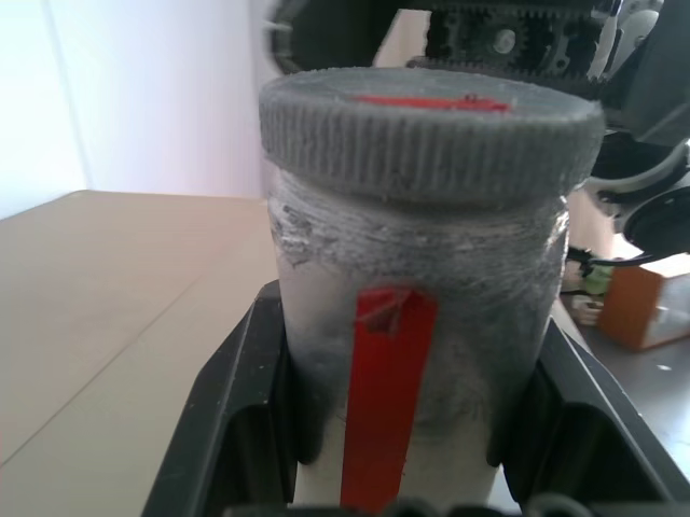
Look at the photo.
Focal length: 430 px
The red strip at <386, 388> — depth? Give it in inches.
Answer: 2.3 inches
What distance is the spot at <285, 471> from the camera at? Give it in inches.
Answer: 2.7 inches
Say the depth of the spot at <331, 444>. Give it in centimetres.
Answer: 6.8 centimetres
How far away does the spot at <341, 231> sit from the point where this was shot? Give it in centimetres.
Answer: 5.6 centimetres
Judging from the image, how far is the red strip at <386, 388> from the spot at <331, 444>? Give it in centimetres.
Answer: 1.7 centimetres
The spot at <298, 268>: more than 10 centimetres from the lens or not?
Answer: no
